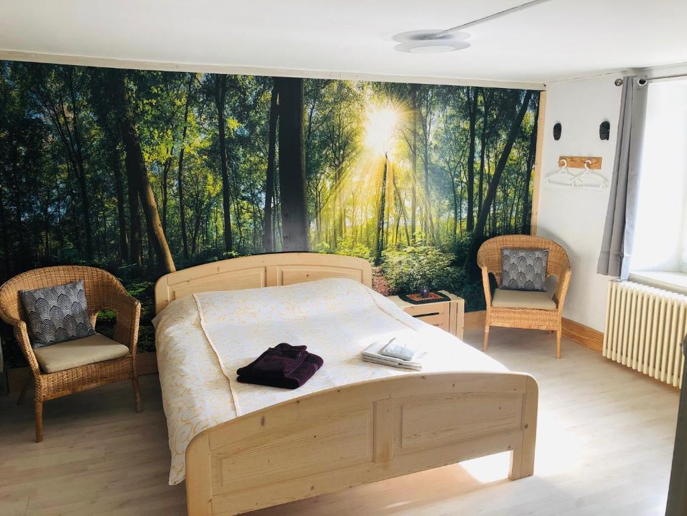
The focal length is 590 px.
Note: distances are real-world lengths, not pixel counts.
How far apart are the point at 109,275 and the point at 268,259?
113 centimetres

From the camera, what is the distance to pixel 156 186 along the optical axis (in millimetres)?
4176

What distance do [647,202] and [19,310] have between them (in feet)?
14.5

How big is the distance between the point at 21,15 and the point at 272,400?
203 cm

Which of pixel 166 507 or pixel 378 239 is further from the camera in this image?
pixel 378 239

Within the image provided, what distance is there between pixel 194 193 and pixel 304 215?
0.85m

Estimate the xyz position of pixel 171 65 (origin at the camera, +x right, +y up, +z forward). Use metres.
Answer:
(-1.18, 1.32, 4.02)

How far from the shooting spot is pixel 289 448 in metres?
2.48

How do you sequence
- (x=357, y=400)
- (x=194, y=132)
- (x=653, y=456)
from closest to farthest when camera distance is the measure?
1. (x=357, y=400)
2. (x=653, y=456)
3. (x=194, y=132)

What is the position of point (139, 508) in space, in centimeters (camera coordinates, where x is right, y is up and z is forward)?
(-95, -116, 274)

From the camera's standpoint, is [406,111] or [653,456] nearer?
[653,456]

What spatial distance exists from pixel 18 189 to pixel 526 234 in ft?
13.5

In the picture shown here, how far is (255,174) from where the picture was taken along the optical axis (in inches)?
173

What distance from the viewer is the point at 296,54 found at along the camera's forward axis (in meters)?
3.58

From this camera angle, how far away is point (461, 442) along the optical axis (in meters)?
2.85

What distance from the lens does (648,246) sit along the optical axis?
4.47 meters

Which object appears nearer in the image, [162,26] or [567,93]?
[162,26]

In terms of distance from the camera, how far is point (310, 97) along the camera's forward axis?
445 centimetres

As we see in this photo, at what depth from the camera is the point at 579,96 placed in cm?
479

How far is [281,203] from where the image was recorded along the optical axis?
4.50m

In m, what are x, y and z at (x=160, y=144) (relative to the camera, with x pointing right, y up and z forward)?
(-1.28, 0.79, 4.13)

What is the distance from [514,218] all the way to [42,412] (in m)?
4.02

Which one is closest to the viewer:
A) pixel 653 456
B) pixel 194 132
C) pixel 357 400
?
pixel 357 400
